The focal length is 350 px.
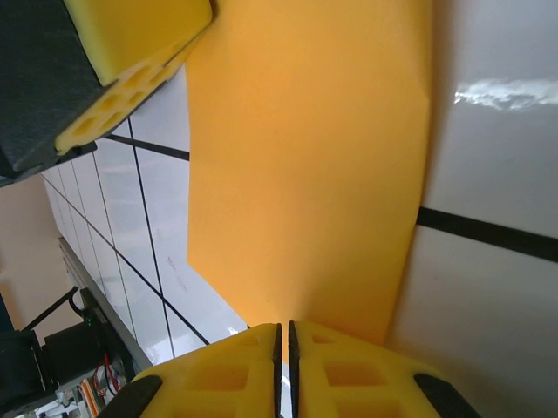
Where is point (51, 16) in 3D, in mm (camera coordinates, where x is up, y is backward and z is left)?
(45, -77, 52)

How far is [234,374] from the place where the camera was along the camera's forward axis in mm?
69

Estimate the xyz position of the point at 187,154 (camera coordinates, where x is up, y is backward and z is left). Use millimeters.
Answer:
(24, -141, 37)

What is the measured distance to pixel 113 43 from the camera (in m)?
0.08

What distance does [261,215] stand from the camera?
0.10 metres

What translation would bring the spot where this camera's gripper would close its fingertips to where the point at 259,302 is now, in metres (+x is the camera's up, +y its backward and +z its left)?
(0.005, -0.021, 0.008)

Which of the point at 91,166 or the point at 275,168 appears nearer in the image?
the point at 275,168

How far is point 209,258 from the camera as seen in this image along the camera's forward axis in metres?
0.13

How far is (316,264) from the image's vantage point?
0.301ft

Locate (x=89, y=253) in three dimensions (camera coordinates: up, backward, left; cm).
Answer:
(-5.0, -41.7, 23.1)

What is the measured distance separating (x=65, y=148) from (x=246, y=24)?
6.6 cm

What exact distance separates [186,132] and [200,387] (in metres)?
0.10

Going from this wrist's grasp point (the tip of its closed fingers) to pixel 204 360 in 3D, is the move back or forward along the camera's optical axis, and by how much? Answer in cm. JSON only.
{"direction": "back", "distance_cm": 2.3}

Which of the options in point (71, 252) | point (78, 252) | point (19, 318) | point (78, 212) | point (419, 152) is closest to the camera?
point (419, 152)

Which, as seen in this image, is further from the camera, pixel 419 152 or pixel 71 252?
pixel 71 252

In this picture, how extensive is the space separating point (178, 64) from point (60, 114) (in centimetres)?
4.6

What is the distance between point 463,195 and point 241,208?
6.7 centimetres

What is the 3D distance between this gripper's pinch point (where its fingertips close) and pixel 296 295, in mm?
13

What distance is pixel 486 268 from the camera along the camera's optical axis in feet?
0.20

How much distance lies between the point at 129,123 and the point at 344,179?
148 mm

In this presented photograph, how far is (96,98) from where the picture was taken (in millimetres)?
87

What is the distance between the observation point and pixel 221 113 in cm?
11.3

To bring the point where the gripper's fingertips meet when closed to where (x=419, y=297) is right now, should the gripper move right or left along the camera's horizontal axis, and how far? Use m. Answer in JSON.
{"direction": "right", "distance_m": 0.028}

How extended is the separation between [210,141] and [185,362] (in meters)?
0.08

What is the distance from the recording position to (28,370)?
0.38 meters

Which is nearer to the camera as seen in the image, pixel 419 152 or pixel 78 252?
pixel 419 152

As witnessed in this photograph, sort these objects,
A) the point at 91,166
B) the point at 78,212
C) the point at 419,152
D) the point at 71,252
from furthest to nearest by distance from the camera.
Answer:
the point at 71,252 > the point at 78,212 > the point at 91,166 > the point at 419,152
